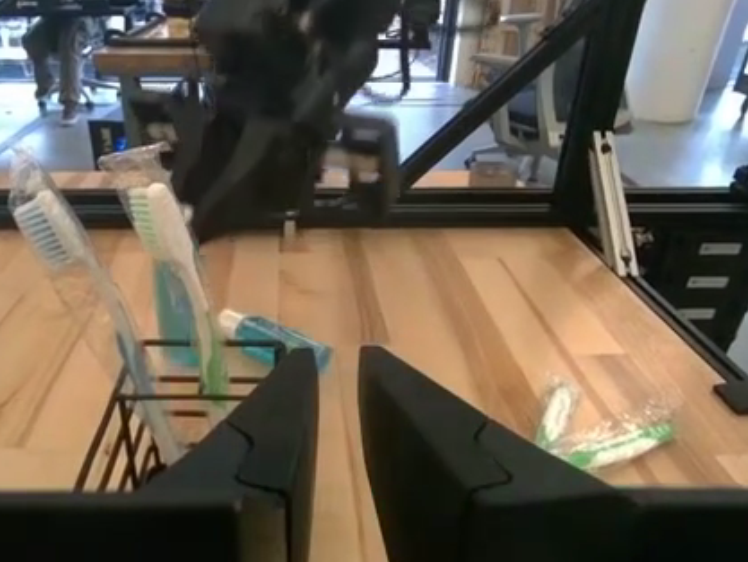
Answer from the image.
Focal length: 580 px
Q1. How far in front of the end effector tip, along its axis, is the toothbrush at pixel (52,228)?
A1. 4.0 inches

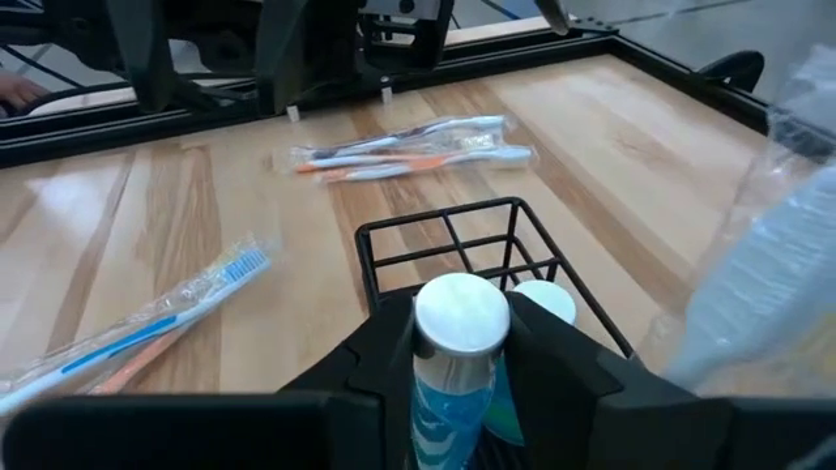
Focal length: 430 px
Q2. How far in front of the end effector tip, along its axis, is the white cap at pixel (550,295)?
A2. 1.4 inches

